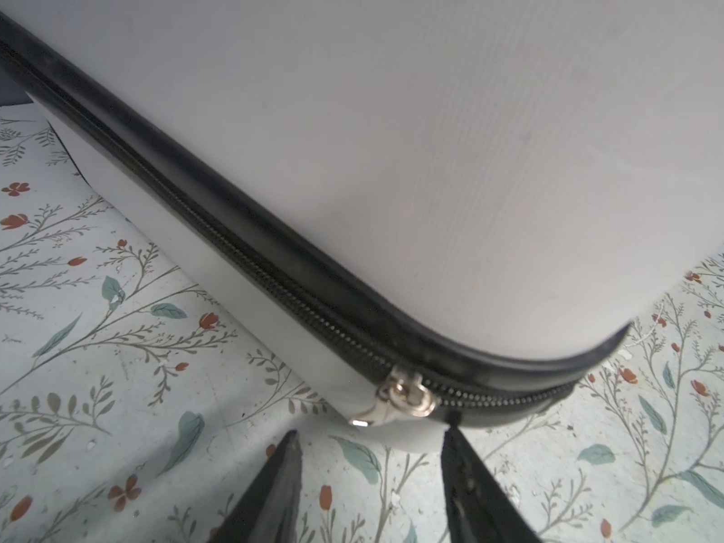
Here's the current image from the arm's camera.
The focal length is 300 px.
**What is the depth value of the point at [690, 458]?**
approximately 186 millimeters

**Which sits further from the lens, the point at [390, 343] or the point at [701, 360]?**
the point at [701, 360]

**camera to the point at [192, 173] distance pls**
approximately 91 millimeters

